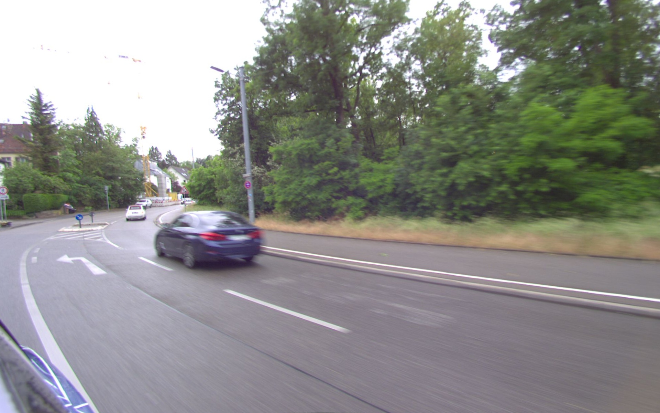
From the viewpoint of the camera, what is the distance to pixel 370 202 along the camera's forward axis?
20.6 metres

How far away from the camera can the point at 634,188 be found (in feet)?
35.7

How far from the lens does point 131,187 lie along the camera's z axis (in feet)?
207

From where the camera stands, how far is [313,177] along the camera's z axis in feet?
65.1

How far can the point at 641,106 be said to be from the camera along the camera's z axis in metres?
13.3

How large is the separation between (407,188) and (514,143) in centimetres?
509

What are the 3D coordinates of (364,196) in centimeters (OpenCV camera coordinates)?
(271, -61, 2321)

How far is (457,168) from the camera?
13436 millimetres

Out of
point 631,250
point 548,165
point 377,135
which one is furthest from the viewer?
point 377,135

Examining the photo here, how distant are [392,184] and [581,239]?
35.7ft

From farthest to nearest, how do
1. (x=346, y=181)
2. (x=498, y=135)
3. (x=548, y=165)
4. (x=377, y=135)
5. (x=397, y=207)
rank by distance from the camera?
(x=377, y=135) → (x=346, y=181) → (x=397, y=207) → (x=498, y=135) → (x=548, y=165)

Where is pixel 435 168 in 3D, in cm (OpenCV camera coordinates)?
(504, -164, 1569)

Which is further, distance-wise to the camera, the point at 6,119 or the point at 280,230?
the point at 6,119

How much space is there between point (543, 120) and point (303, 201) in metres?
12.4

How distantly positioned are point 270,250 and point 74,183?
181 feet

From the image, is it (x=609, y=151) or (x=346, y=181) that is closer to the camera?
(x=609, y=151)

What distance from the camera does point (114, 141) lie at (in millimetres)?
63494

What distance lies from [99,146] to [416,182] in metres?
60.9

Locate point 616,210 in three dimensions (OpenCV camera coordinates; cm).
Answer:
(925, 16, 1086)

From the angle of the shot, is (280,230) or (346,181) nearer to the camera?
(280,230)

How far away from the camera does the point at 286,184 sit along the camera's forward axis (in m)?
20.8

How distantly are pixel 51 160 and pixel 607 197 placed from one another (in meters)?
60.5

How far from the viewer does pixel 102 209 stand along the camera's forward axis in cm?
5673
